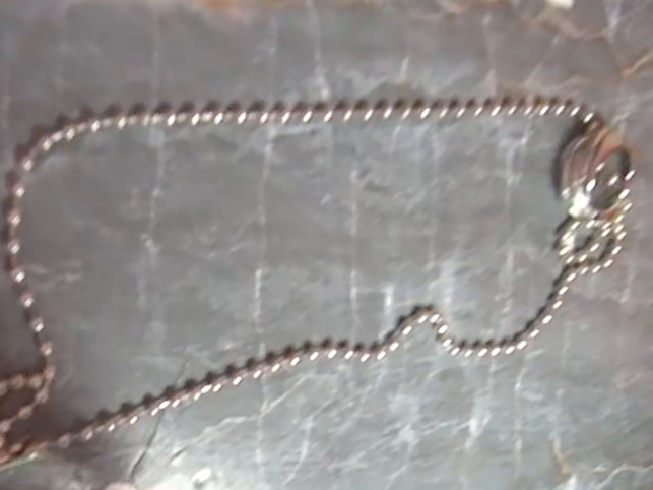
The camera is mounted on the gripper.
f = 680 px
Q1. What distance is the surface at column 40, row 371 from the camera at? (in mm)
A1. About 97 mm from the camera.

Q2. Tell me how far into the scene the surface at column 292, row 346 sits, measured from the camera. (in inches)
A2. I'd estimate 4.7 in.

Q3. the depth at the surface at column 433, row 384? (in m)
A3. Roughly 0.138 m.

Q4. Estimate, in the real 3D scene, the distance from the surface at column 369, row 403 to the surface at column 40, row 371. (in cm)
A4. Somewhere around 6.2 cm.

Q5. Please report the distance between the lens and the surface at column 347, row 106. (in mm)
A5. The camera is 119 mm from the surface at column 347, row 106.

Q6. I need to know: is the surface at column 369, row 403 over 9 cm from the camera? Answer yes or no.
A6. yes

